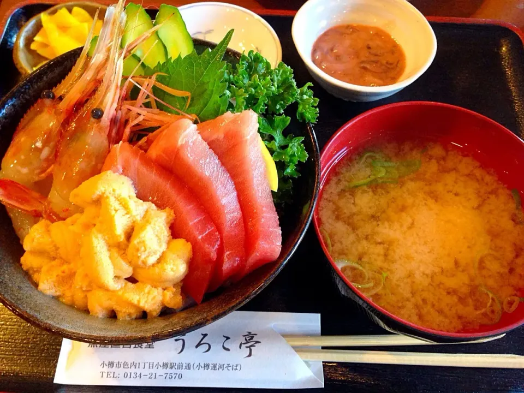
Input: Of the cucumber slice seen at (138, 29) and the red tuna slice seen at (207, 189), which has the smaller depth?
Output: The red tuna slice
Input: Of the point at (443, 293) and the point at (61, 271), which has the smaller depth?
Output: The point at (61, 271)
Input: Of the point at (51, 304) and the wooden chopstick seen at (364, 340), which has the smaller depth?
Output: The point at (51, 304)
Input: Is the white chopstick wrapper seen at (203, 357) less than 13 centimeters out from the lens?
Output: No
